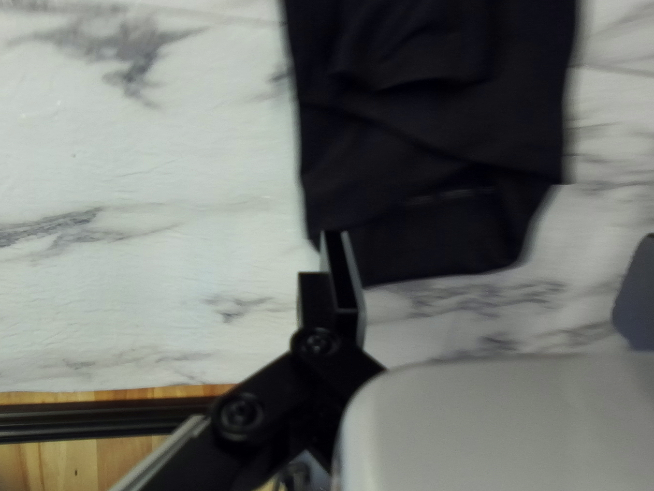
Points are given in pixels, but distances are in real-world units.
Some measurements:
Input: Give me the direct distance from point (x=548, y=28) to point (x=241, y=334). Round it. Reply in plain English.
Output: Taking depth into account, point (x=548, y=28) and point (x=241, y=334) are 29 cm apart.
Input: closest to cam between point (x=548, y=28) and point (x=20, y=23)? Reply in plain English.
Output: Of point (x=20, y=23) and point (x=548, y=28), the one nearer the lens is point (x=20, y=23).
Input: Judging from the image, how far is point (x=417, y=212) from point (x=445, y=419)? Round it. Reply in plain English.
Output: From point (x=417, y=212) to point (x=445, y=419) it is 30 cm.
